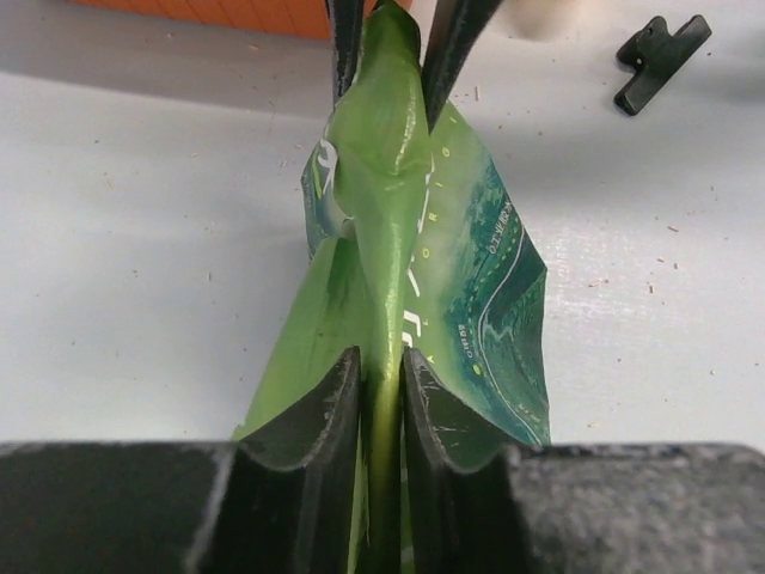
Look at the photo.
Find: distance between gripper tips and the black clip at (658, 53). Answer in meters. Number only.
0.361
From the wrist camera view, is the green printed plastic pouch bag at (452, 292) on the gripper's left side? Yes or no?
No.
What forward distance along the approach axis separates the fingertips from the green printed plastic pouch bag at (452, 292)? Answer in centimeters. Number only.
4.9
